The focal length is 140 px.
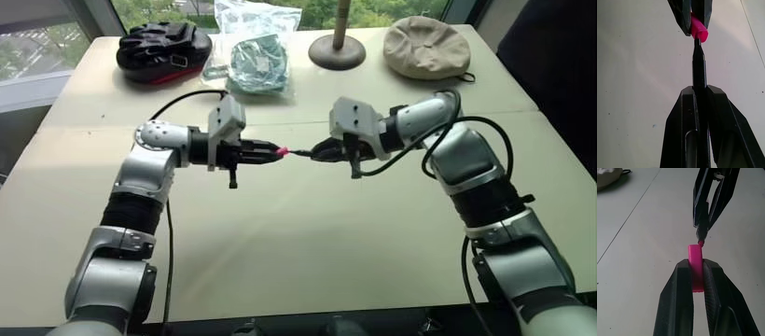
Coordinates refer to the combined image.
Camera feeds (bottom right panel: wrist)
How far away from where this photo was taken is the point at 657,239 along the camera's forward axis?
26.4 cm

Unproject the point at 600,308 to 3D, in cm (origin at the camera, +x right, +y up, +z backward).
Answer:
(-10.6, -7.5, -18.0)

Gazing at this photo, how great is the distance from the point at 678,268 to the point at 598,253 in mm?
224

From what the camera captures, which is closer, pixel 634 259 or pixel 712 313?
pixel 712 313

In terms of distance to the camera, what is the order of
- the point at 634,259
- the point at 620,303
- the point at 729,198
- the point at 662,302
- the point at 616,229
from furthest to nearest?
the point at 616,229
the point at 634,259
the point at 620,303
the point at 729,198
the point at 662,302

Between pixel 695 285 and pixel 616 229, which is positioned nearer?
pixel 695 285

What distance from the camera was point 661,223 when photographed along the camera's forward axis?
296mm

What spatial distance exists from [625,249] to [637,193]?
0.216 meters

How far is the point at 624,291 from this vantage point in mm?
195

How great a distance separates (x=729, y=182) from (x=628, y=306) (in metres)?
0.185

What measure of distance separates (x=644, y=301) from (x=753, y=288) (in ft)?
0.487

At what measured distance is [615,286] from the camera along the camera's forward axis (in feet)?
0.662

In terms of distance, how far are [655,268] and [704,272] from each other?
14.1cm

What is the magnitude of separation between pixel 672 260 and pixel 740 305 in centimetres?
17.1

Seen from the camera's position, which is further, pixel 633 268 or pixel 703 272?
pixel 633 268

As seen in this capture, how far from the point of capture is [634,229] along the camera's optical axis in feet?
0.944

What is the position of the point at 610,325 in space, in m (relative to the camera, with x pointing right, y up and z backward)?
(-0.085, -0.089, -0.165)

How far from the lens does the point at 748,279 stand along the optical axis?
194 mm

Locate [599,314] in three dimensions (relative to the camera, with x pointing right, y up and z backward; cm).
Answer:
(-10.4, -8.0, -17.6)

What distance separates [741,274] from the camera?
199 mm

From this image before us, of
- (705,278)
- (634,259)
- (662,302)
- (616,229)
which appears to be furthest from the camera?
(616,229)

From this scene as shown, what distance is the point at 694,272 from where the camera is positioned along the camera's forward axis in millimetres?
91

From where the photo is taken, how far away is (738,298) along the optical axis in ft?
0.210
